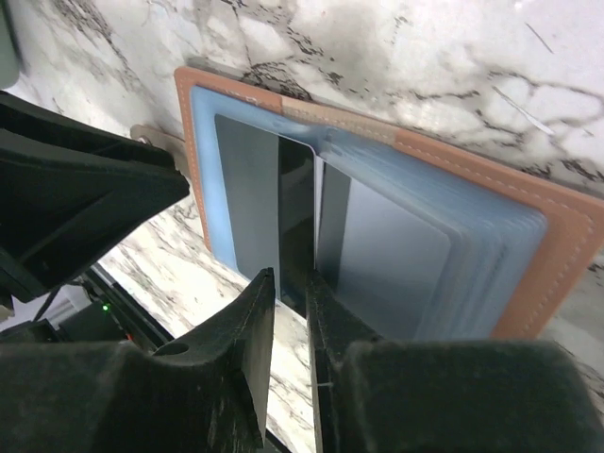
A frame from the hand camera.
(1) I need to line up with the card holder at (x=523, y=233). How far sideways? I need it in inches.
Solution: right by 2.3
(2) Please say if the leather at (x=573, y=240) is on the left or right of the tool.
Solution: right
